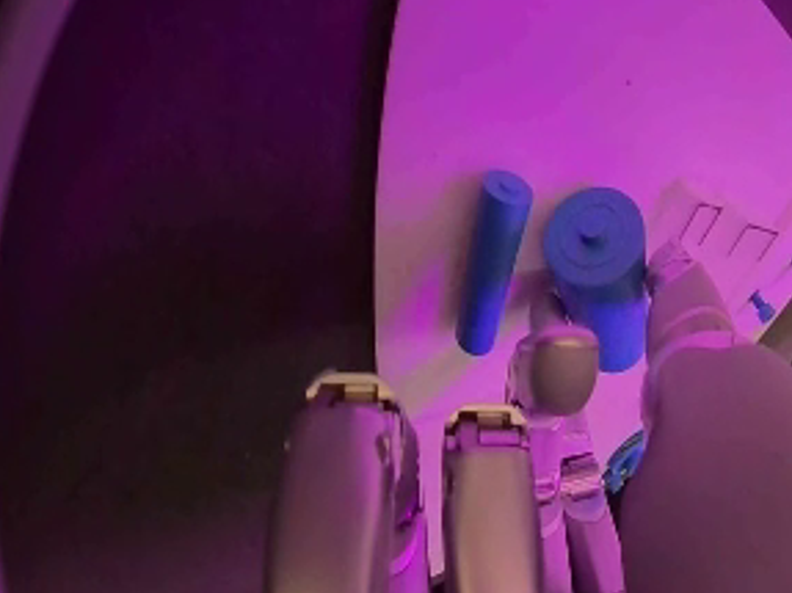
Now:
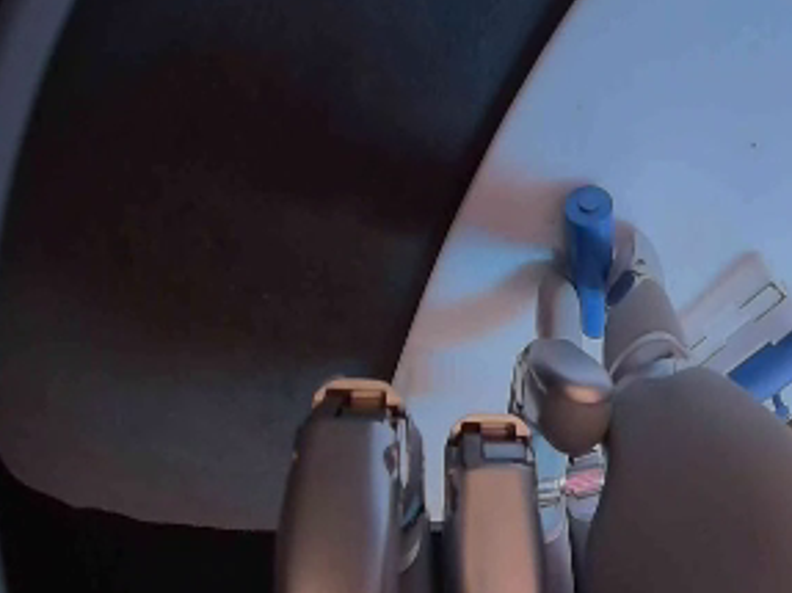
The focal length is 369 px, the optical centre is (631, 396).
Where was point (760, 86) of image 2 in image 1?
[608, 24]
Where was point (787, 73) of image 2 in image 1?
out of view
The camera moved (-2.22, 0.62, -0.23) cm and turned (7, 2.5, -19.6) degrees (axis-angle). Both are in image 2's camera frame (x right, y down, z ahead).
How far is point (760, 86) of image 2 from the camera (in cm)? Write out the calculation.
In image 1: (608, 24)
Lens distortion: too large to triangulate
Depth: about 8.9 cm
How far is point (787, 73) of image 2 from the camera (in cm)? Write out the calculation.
In image 1: out of view, so can't triangulate
Depth: about 8.7 cm
